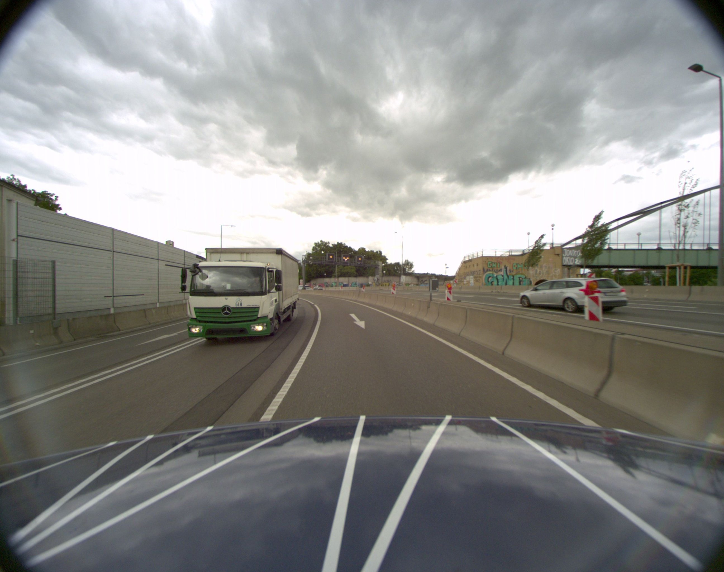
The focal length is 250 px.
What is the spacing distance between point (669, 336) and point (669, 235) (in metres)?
13.6

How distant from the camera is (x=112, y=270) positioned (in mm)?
12687

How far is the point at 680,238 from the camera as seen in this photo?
14.8 m

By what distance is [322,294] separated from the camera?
131 feet

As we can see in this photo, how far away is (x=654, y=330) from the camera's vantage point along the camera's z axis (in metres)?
7.39

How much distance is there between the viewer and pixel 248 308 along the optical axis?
734 centimetres

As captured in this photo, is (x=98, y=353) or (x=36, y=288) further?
(x=36, y=288)

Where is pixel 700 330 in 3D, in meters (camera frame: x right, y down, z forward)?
(9.61, 1.18, 7.25)

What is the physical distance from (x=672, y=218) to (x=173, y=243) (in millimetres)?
80579

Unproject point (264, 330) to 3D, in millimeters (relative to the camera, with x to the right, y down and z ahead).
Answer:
(-2955, 1240, 7565)

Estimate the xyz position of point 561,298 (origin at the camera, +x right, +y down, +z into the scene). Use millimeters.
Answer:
(8714, 451, 11192)

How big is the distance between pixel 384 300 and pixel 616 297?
37.3ft

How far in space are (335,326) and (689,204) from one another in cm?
2107

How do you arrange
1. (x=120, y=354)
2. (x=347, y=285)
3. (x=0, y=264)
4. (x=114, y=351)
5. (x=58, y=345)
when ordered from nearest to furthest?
(x=120, y=354) → (x=114, y=351) → (x=58, y=345) → (x=0, y=264) → (x=347, y=285)

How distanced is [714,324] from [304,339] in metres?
13.0

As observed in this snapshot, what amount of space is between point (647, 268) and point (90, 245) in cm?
5879

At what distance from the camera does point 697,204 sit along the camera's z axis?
14279 millimetres

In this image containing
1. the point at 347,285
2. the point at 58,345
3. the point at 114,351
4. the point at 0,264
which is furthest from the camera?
the point at 347,285

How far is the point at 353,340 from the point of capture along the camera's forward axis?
7.80 metres

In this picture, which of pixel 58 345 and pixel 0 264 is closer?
pixel 58 345

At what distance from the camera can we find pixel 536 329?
14.8 feet

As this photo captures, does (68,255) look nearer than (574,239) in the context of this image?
Yes

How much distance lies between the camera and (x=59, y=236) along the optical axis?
10.1 metres
